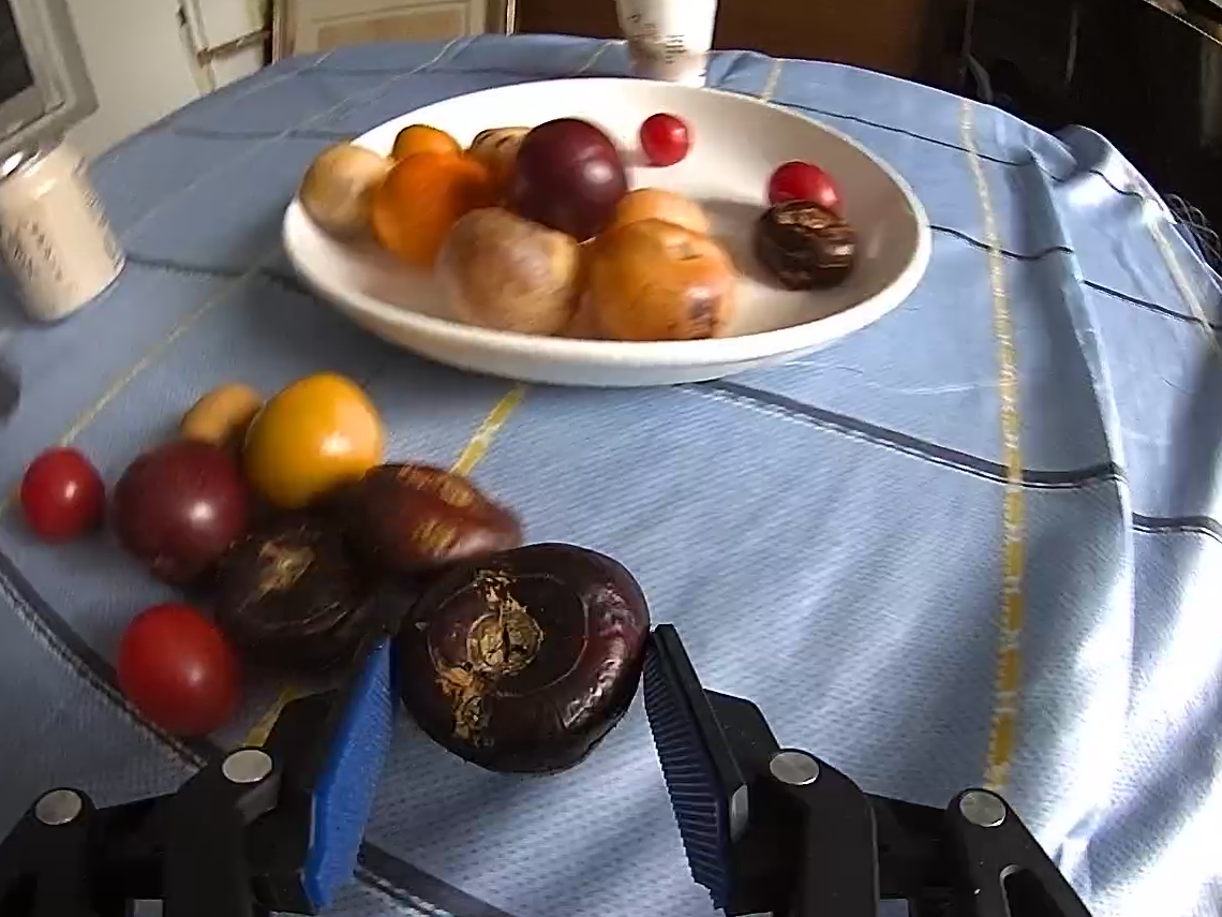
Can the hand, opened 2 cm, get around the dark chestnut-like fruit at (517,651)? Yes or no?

no

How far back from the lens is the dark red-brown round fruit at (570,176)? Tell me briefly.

Estimated at 18.5 cm.

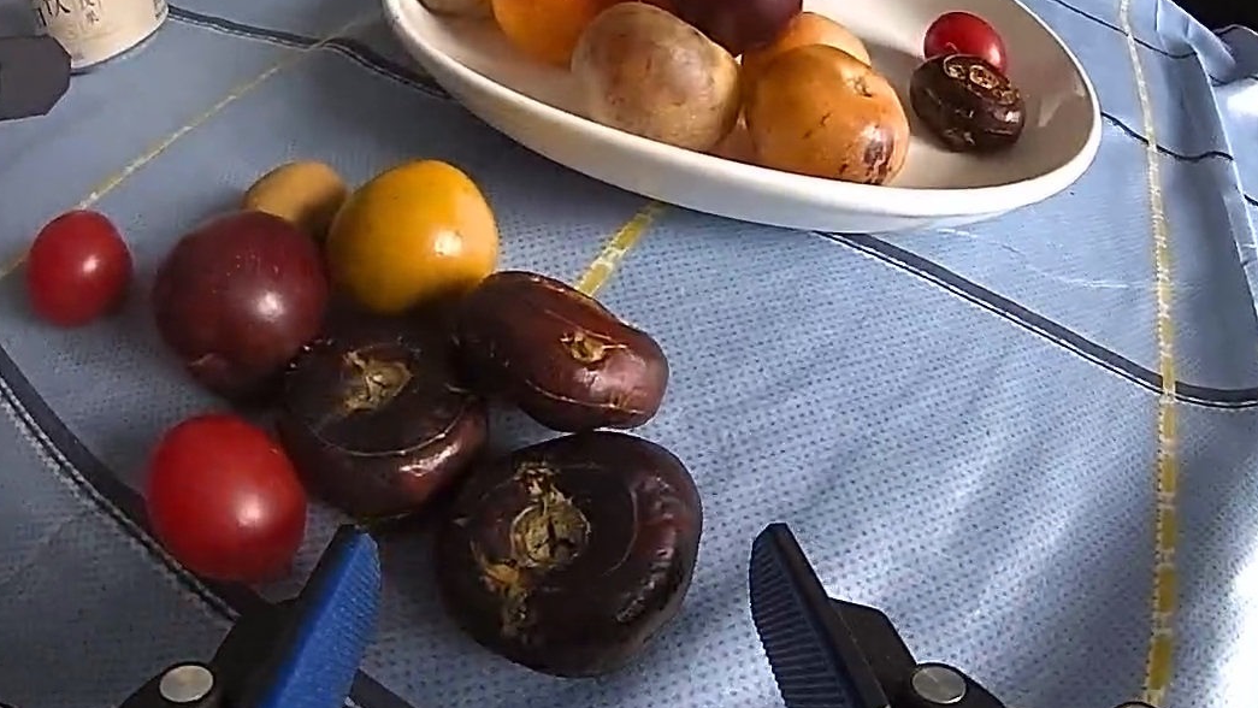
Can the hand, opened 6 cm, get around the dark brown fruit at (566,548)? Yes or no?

yes

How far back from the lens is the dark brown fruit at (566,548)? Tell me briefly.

Estimated at 11.8 cm.

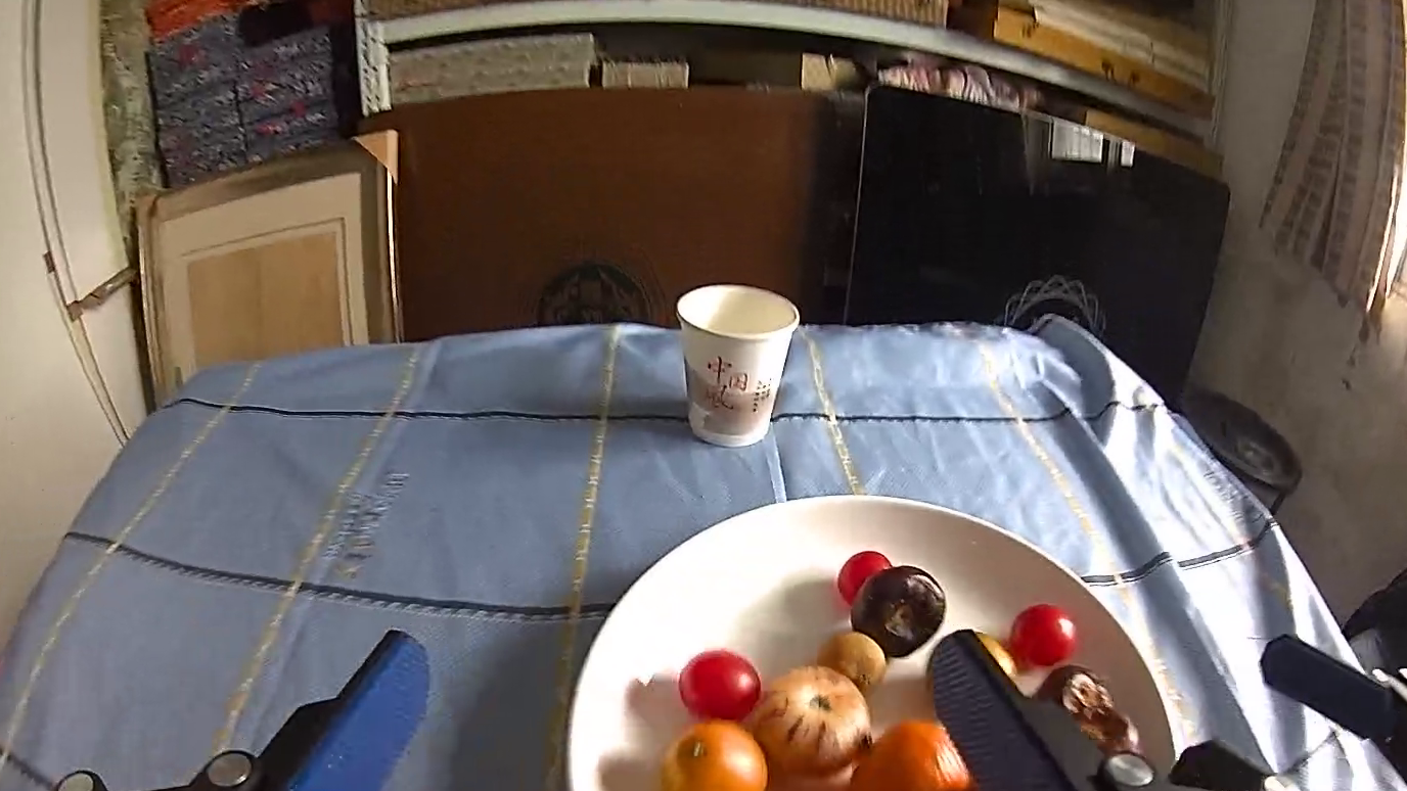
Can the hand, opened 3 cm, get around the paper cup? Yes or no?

no

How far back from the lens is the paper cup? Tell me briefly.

Estimated at 37.5 cm.

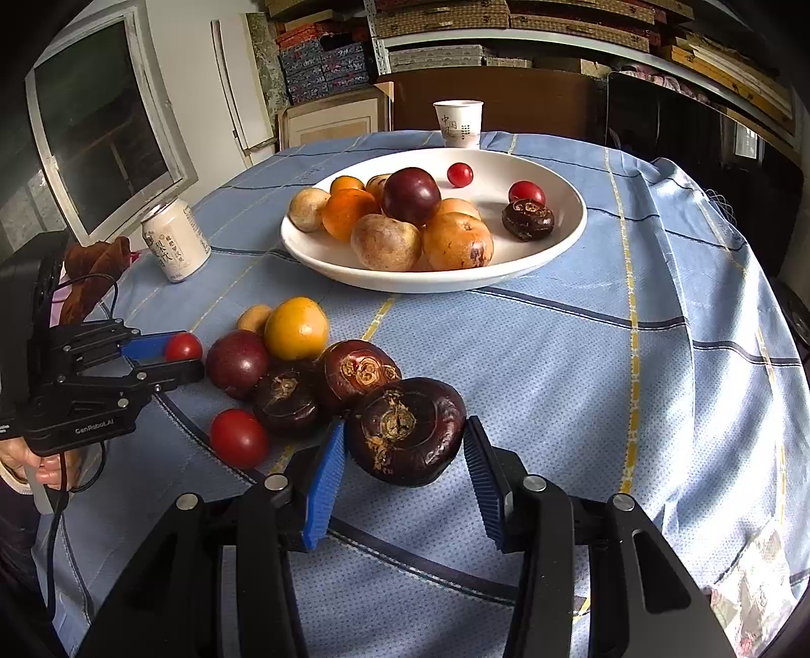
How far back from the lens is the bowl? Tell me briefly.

Estimated at 28.9 cm.

